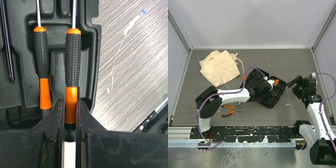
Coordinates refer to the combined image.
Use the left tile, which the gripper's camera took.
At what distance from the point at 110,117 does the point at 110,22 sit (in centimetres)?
13.2

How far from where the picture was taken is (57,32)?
15.5 cm

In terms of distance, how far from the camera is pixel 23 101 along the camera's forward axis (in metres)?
0.150

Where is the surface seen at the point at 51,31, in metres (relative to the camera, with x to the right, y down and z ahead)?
(-0.031, -0.050, 0.152)

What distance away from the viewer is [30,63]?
0.459 ft

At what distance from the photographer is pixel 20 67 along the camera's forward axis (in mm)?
137

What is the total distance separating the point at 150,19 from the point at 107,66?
0.090 metres

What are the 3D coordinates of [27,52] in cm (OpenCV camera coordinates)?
(-4.9, -2.8, 13.6)

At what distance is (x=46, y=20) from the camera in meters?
0.143

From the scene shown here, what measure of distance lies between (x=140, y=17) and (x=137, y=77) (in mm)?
83

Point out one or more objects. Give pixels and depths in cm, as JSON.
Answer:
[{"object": "tool case", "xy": [22, 35], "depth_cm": 13.1}]

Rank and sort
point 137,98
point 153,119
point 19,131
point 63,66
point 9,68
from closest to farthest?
1. point 19,131
2. point 9,68
3. point 63,66
4. point 137,98
5. point 153,119

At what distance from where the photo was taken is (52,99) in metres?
0.159

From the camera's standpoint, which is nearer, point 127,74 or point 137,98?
point 127,74

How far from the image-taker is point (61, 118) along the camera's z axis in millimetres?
98

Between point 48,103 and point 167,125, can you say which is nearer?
point 48,103

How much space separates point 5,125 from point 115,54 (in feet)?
0.513

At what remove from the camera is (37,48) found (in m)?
0.138
